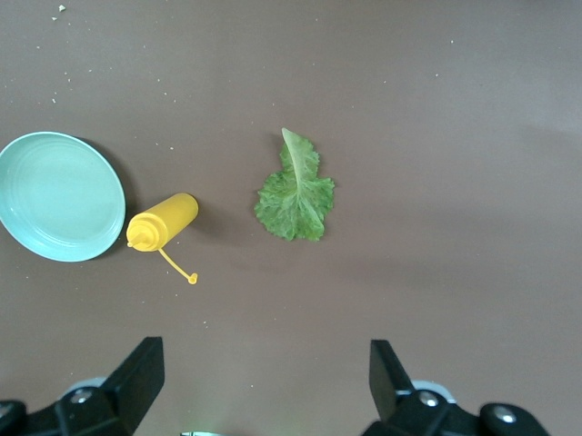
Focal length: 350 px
In a mirrored copy of the camera image, which side of the yellow squeeze bottle located at <152, 227> would the green lettuce leaf appear on: right or left? Answer in JSON.

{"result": "left"}

To widen the gap between the green lettuce leaf and the yellow squeeze bottle located at <152, 227> by moving only the yellow squeeze bottle located at <152, 227>, should it be shoved right or left in the image? Answer in JSON.

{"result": "left"}

